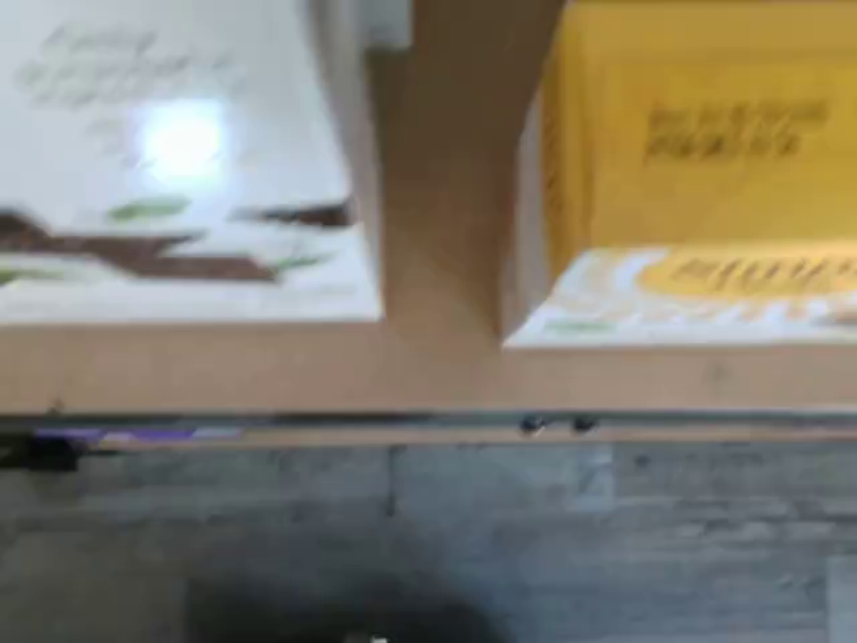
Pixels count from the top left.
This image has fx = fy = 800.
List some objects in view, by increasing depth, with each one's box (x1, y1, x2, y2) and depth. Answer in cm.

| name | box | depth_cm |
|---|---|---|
| white box | [0, 0, 382, 324] | 12.1 |
| yellow box | [503, 0, 857, 347] | 13.9 |

